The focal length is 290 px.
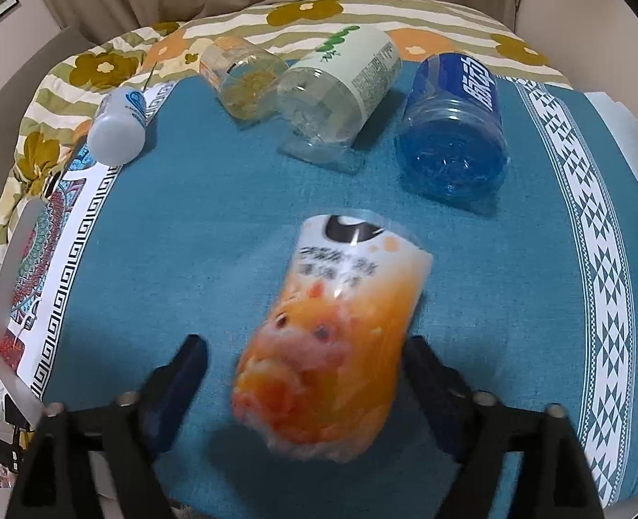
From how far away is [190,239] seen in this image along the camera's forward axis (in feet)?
0.575

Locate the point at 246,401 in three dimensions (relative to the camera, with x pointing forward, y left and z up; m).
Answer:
(0.080, 0.023, -0.045)

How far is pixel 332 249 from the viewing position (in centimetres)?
9.3

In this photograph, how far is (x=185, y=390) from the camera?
3.26 inches

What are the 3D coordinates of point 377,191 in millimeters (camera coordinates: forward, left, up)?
(170, -36, 41)

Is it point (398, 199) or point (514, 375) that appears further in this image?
point (398, 199)

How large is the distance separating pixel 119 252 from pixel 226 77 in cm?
15.5

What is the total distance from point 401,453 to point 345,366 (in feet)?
0.254

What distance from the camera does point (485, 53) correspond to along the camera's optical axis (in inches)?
20.07

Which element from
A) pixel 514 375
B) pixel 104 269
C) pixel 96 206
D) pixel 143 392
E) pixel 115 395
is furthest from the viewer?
pixel 96 206

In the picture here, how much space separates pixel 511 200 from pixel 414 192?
0.232ft

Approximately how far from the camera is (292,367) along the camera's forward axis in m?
0.078

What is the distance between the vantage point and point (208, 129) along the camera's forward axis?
0.220 meters

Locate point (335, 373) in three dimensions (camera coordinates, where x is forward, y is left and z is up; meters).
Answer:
(0.078, -0.005, -0.033)

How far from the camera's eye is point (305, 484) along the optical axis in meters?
0.109

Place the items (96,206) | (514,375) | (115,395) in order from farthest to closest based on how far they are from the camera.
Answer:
(96,206) > (115,395) > (514,375)

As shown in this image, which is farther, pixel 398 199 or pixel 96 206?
pixel 96 206

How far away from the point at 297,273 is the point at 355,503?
119mm

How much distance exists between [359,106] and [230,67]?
0.331 feet

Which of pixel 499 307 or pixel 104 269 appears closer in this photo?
pixel 499 307

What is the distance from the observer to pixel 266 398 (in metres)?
0.077

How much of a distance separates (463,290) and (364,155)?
0.107 metres

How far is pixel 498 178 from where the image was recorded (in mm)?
127
